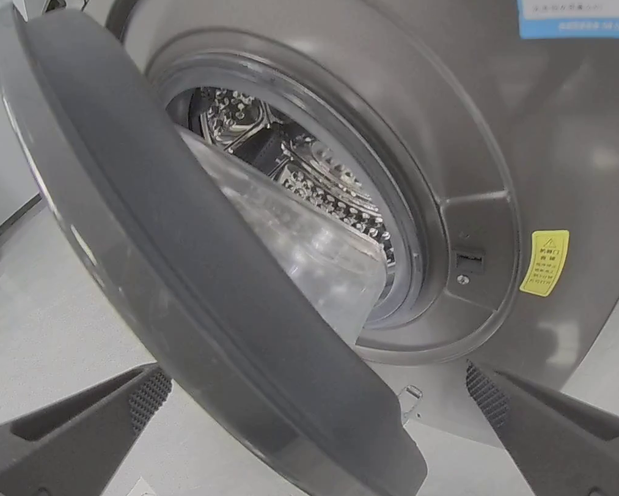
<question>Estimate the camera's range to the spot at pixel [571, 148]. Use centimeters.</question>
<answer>10.6 cm.</answer>
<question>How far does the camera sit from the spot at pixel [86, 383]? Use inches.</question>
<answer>33.8 in.</answer>
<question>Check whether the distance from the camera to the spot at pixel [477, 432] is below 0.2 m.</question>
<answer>No.</answer>
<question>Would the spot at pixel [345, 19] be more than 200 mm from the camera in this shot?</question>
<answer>No.</answer>
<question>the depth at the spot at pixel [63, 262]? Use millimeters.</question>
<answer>1491 mm.</answer>
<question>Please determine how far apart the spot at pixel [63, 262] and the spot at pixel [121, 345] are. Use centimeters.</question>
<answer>94.3 cm.</answer>
